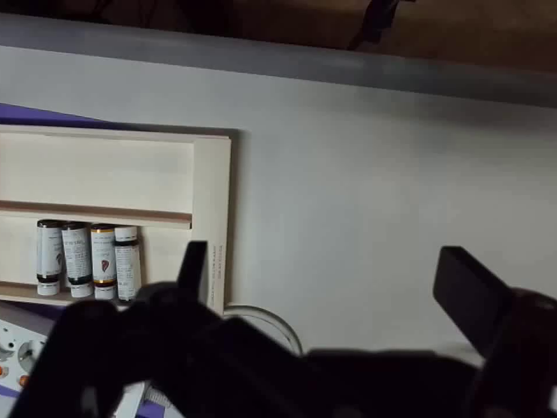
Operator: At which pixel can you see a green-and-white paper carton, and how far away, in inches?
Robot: Not in frame.
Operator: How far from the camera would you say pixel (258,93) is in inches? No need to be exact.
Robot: 17
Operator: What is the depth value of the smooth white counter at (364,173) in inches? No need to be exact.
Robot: 17
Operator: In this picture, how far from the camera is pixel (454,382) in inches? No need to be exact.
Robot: 4
